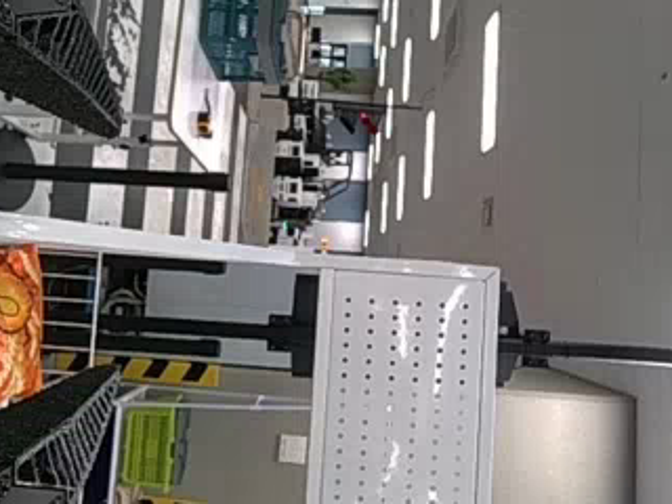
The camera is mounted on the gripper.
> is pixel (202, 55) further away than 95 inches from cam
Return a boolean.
false
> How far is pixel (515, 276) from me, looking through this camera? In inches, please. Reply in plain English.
The distance from the camera to pixel (515, 276) is 135.4 inches.
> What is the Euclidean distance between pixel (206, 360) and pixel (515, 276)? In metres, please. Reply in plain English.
As the crow flies, pixel (206, 360) to pixel (515, 276) is 2.346 metres.
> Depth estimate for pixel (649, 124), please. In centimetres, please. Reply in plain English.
Looking through the camera, pixel (649, 124) is about 226.0 centimetres away.
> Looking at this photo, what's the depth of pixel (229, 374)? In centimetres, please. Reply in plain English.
From the lens, pixel (229, 374) is about 214.7 centimetres away.
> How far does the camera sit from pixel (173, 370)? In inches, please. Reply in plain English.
The z-distance from the camera to pixel (173, 370) is 83.7 inches.
